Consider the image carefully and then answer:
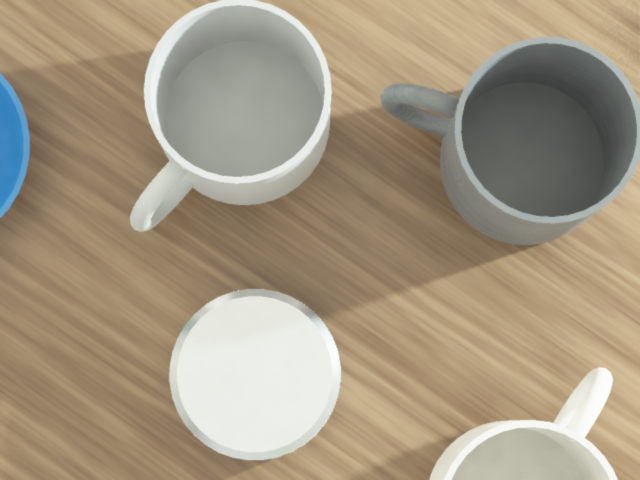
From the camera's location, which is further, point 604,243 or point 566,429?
point 604,243

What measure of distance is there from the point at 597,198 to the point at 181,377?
0.748 ft

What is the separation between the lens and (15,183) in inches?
33.72

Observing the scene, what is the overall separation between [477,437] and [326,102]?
0.567 ft

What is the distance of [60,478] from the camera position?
874mm

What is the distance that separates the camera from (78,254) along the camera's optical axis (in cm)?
88.7

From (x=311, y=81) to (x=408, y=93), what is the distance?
0.09 metres

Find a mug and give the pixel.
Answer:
[234, 107]

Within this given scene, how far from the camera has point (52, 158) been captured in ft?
2.93

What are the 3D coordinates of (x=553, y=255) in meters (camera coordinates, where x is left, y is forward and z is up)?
(-0.121, 0.887, -0.008)

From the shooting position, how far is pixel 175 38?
0.83 m

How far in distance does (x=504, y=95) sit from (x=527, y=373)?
5.71 inches

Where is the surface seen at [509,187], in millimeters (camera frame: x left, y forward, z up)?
(-98, 887, 27)

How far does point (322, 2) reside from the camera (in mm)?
901

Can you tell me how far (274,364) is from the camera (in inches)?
33.30

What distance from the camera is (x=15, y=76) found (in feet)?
2.94

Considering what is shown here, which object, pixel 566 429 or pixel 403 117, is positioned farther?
pixel 403 117

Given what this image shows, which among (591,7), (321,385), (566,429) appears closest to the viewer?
(566,429)
